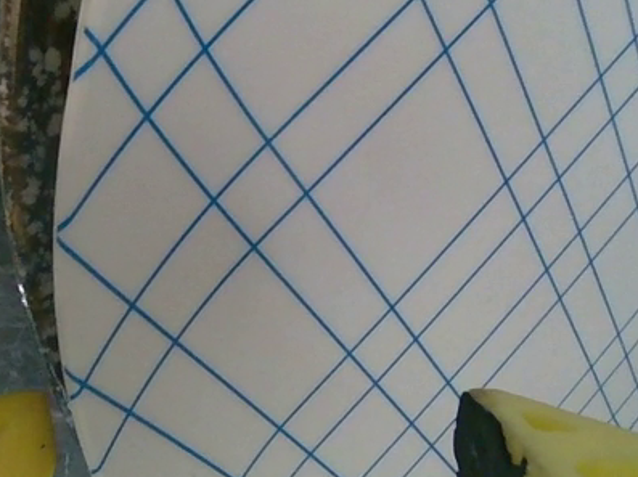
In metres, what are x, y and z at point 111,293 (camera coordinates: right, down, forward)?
(-0.033, 0.009, 0.099)

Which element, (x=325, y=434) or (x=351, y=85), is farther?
(x=325, y=434)

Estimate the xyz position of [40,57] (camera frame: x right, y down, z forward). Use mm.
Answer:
(-36, -23, 77)

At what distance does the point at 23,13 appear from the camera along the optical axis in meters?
0.073

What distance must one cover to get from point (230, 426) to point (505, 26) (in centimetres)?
9.8

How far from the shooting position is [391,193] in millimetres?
133

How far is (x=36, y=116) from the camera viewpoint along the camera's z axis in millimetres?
79

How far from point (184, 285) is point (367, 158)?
0.144ft

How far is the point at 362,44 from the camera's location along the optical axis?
4.46 inches

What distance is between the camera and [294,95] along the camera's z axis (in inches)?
4.30

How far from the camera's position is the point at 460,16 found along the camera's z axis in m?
0.124

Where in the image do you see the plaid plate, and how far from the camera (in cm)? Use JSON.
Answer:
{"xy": [381, 126], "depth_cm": 12.4}

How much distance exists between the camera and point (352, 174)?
0.125m

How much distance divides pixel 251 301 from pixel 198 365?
0.050 ft

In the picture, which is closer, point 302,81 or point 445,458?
point 302,81

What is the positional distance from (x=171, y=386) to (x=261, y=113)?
51mm

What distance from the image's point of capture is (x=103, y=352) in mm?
102

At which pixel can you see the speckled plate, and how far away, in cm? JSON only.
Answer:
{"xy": [36, 93], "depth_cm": 7.8}

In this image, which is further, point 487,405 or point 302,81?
point 302,81
